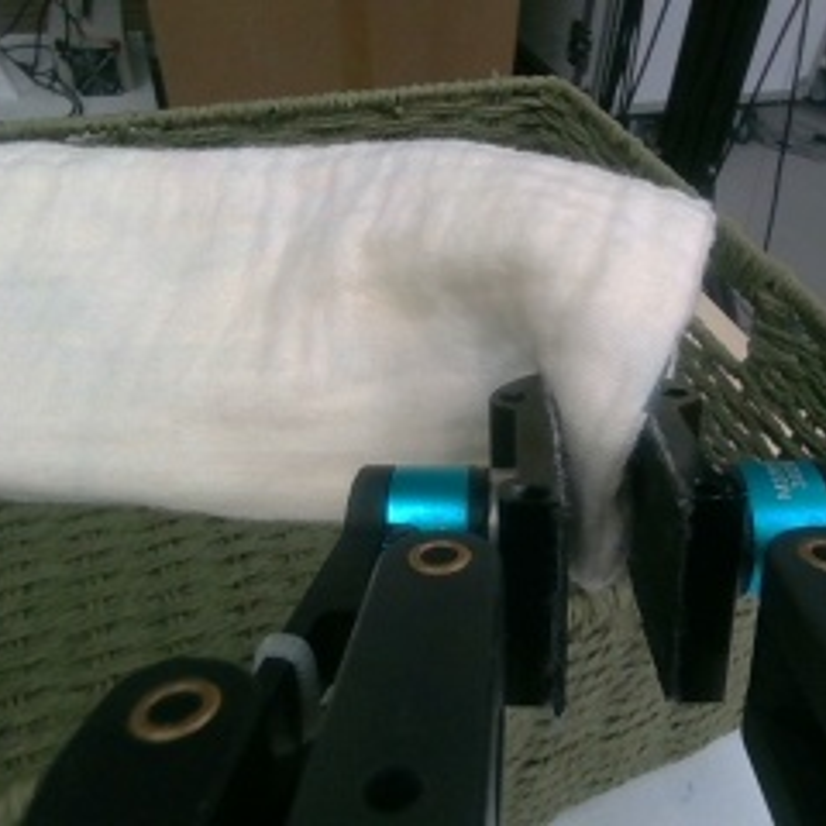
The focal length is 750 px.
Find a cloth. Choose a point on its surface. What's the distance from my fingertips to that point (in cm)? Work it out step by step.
Where the fingertips would meet: pixel (570, 455), depth: about 11.2 cm
Cloth: pixel (187, 328), depth: about 15.6 cm
Forward = object depth - fingertip depth = 15.6 - 11.2 = 4.4 cm
Right of the fingertips: about -7.6 cm
Down from the fingertips: about -2.4 cm
Distance = sqrt(forward^2 + right^2 + down^2) = sqrt(4.4^2 + (-7.6)^2 + (-2.4)^2) = 9.1 cm
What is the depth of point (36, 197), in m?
0.17
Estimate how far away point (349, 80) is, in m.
1.44
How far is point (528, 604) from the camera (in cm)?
7.6
